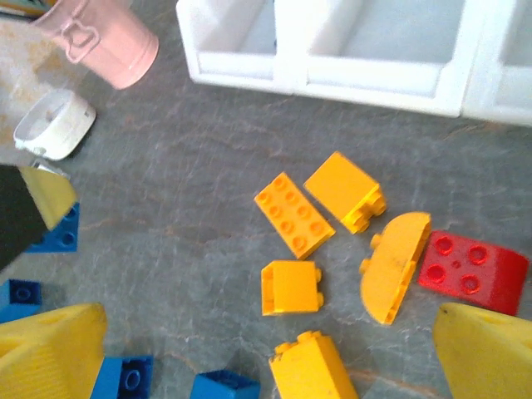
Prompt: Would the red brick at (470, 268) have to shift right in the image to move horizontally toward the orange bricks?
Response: no

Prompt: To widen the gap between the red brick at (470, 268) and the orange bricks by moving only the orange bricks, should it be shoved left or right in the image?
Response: left

